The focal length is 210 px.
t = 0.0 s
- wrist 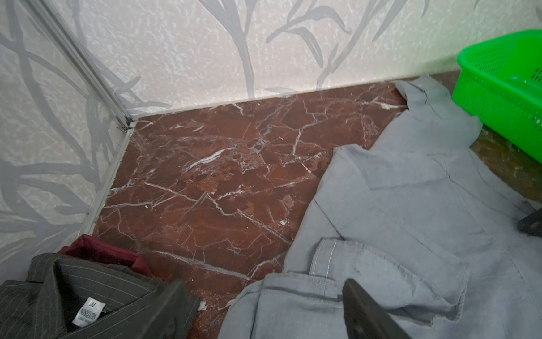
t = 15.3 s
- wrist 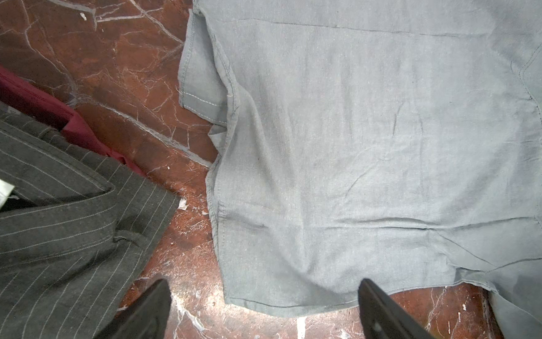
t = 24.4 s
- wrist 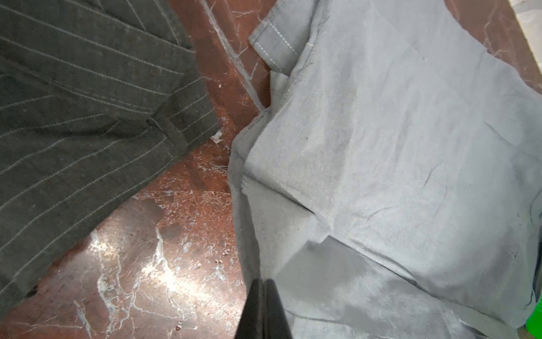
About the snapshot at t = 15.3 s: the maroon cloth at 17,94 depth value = 17 centimeters
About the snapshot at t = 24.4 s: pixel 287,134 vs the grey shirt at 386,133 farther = the grey shirt at 386,133
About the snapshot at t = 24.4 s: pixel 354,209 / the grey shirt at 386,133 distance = 10 centimeters
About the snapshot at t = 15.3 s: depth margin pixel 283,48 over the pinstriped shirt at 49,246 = 13 centimeters
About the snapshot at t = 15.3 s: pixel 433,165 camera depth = 30 centimeters
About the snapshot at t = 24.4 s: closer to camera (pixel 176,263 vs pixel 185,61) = pixel 185,61
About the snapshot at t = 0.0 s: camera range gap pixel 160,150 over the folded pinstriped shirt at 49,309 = 26 centimeters
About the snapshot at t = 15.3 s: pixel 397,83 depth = 30 centimeters
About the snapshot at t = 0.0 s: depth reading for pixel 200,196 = 42 centimeters
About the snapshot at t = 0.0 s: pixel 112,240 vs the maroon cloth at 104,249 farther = pixel 112,240
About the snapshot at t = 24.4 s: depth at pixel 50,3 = 8 centimeters
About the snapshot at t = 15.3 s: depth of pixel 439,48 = 32 centimeters
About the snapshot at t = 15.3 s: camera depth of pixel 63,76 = 22 centimeters
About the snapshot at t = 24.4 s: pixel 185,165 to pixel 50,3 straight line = 11 centimeters
